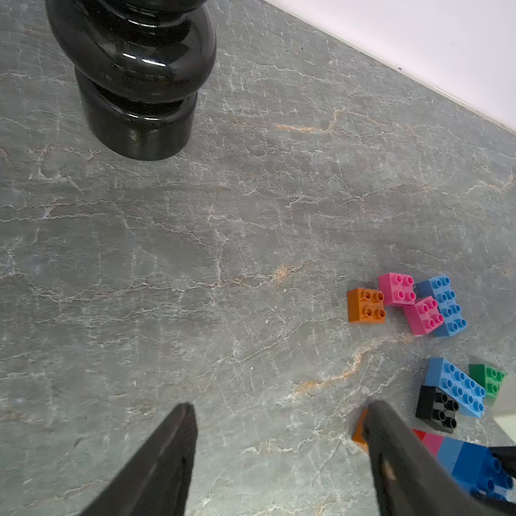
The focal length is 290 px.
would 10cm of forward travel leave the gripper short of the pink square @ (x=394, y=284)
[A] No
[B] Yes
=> B
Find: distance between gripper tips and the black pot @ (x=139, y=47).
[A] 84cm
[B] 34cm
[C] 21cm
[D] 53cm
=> C
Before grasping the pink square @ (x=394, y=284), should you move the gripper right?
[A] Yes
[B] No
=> A
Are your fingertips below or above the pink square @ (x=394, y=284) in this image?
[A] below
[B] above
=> A
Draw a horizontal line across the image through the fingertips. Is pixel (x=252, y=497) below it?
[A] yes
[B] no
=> A
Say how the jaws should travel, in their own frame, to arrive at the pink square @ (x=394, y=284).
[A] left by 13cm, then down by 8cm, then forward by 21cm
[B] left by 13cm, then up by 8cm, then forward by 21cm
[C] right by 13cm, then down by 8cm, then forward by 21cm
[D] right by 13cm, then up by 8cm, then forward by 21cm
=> C
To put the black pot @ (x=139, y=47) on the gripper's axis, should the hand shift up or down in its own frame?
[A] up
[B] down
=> A
